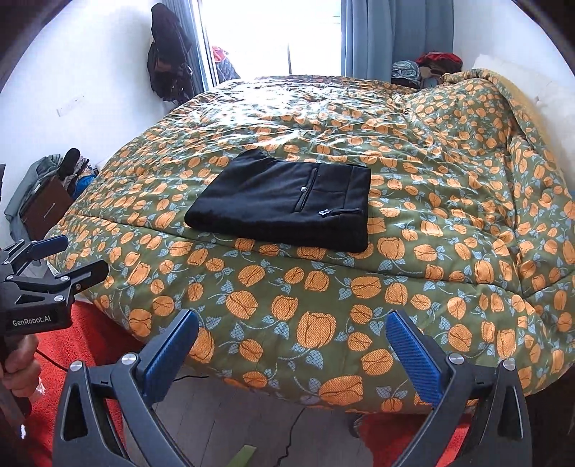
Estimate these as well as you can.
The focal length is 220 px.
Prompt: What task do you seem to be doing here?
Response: Folding a dark garment

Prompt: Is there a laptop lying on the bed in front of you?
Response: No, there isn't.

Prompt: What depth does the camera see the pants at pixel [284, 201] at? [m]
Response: Roughly 0.364m.

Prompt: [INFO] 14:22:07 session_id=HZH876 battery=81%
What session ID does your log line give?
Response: HZH876

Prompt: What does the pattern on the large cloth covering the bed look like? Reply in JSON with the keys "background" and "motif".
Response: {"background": "olive green", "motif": "orange rounded shapes like pumpkins"}

